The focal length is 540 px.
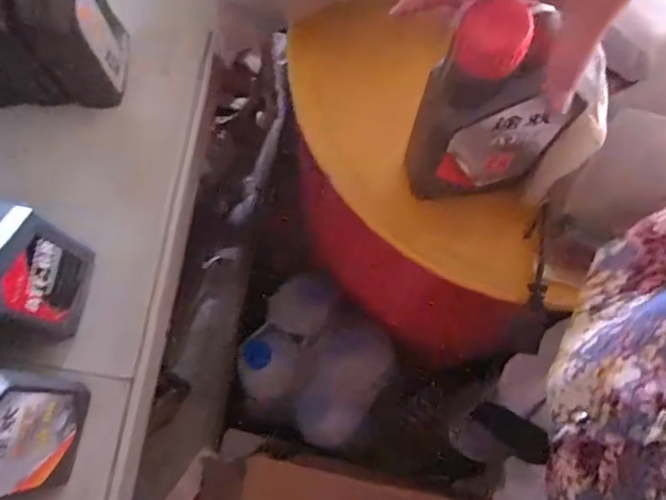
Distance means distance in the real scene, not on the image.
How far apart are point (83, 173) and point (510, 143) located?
1.706ft

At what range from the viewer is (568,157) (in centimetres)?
45.6

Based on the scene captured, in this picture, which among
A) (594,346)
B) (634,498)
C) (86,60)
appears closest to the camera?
(634,498)

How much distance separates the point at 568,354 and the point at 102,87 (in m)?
0.602

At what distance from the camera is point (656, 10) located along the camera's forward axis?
0.477 m

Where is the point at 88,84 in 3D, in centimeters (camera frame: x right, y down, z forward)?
(-30.1, -20.2, 66.5)

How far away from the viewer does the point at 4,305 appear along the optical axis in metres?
0.475

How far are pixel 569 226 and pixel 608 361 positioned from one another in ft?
0.682

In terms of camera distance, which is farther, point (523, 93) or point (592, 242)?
point (592, 242)

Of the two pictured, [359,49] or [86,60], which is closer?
[359,49]

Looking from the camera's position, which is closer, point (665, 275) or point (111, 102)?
point (665, 275)

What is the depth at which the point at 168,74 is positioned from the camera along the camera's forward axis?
75.4 centimetres

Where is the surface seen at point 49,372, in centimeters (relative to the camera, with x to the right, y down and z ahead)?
(-31.6, 13.6, 58.3)

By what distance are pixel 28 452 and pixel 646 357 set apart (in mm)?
490

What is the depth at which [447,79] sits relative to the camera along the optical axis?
377 mm

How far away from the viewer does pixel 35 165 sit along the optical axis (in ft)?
2.171

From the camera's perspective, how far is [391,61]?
1.796ft

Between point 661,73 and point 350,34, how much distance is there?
0.913 feet

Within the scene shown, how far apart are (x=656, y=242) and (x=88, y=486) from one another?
635 millimetres

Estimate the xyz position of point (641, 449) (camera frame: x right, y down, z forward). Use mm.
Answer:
(162, 106, 288)

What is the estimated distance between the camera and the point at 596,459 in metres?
0.328

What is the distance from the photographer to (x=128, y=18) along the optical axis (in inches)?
28.92

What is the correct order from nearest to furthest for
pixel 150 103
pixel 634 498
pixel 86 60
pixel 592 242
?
pixel 634 498, pixel 592 242, pixel 86 60, pixel 150 103
